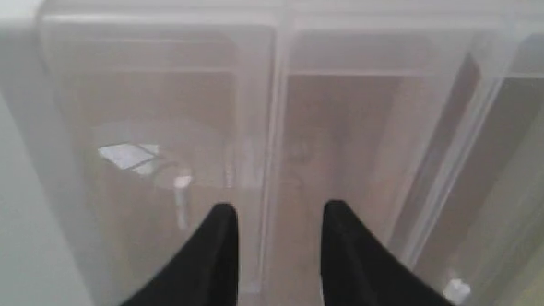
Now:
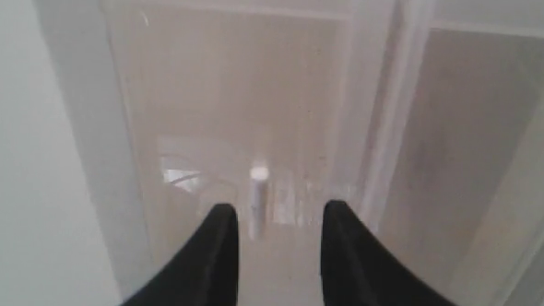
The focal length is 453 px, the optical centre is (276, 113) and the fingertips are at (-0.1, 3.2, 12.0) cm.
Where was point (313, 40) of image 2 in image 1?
[214, 85]
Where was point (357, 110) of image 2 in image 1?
[253, 129]
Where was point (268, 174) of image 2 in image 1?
[190, 179]
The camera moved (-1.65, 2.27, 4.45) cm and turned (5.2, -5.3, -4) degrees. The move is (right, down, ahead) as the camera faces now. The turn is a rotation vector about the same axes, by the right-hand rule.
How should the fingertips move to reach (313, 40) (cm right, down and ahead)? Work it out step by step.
In image 1: (214, 85)
Lens distortion: small
Corrected for the turn = (214, 85) rotated by (-5.2, 5.3, 4) degrees = (257, 123)
Shift in y = 123 − 40 = 83 px
Pixels from centre = 123 − 113 = 10 px
Depth = (focal length × move down − pixels from centre × move ahead) / shift = (453 × 2.27 − 10 × 4.45) / 83 = (1028.31 − 44.5) / 83 = 983.81 / 83 = 11.9 cm
Right of the camera = (x − centre x) × depth / focal length = (313 − 276) × 11.9 / 453 = 1.0 cm
Down from the camera = (y − centre y) × depth / focal length = (40 − 113) × 11.9 / 453 = -1.9 cm
Offset = (right, down, depth) − fingertips = (1.0, -1.9, 11.9) − (-0.1, 3.2, 12.0) = (1.1, -5.1, -0.1) cm
Is that point where the fingertips would close? no
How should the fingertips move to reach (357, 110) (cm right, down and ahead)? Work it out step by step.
In image 1: (253, 129)
Lens distortion: small
Corrected for the turn = (253, 129) rotated by (-5.2, 5.3, 4) degrees = (292, 170)
Shift in x = 292 − 357 = -65 px
Pixels from centre = 292 − 276 = 16 px
Depth = (focal length × move right − pixels from centre × move ahead) / shift = (453 × (-1.65) − 16 × 4.45) / (-65) = (-747.45 − 71.2) / (-65) = -818.65 / (-65) = 12.6 cm
Right of the camera = (x − centre x) × depth / focal length = (357 − 276) × 12.6 / 453 = 2.3 cm
Down from the camera = (y − centre y) × depth / focal length = (110 − 113) × 12.6 / 453 = -0.1 cm
Offset = (right, down, depth) − fingertips = (2.3, -0.1, 12.6) − (-0.1, 3.2, 12.0) = (2.4, -3.3, 0.6) cm
Is that point where the fingertips would close? no
